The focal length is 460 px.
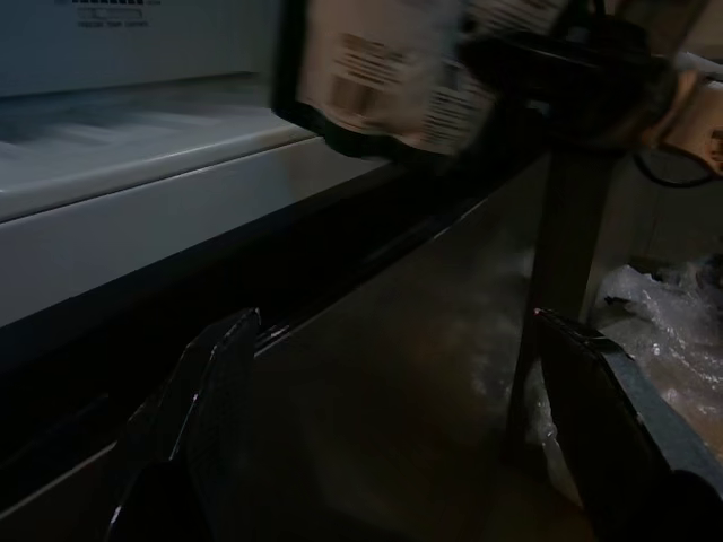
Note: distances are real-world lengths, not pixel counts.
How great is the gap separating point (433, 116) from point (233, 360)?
0.579 ft

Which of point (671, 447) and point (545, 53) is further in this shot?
point (545, 53)

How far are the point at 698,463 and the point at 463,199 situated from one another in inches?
11.64

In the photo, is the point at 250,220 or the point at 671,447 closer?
the point at 671,447

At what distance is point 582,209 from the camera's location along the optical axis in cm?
51.5

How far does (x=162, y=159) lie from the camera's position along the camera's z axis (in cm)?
19.5

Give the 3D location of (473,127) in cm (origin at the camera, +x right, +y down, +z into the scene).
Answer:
(5.6, -7.4, 24.0)

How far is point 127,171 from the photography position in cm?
18.2

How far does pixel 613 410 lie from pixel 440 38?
0.600ft

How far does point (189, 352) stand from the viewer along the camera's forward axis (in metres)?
0.08

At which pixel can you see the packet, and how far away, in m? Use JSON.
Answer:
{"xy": [380, 73], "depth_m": 0.207}

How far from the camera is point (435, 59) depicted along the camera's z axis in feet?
0.69

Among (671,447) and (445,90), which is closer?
(671,447)

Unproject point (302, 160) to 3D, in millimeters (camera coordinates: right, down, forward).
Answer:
(-37, -61, 263)

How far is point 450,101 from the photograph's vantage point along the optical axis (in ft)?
0.74

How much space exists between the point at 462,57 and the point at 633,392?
190 mm

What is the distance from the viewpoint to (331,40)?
0.664 ft

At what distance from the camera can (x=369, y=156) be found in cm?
23.2
